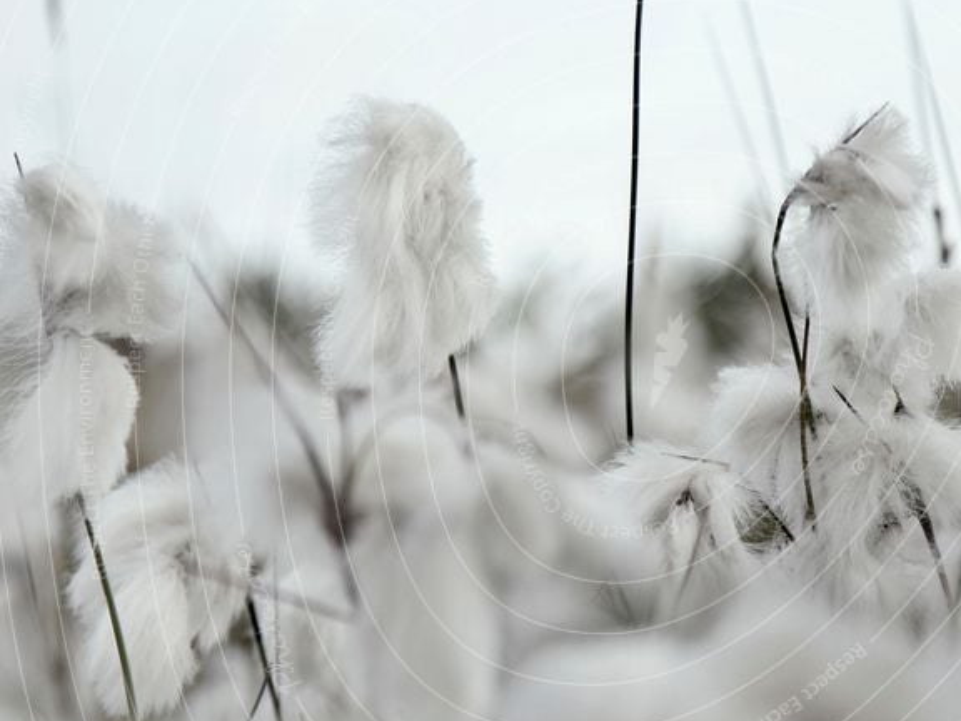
The real width of the clump of white grass at (399, 244) is roughly 2.5 cm.
The overall length of the clump of white grass at (399, 244) works out to 4.2 cm.
The clump of white grass at (399, 244) has a depth from the camera of 32.7 cm.
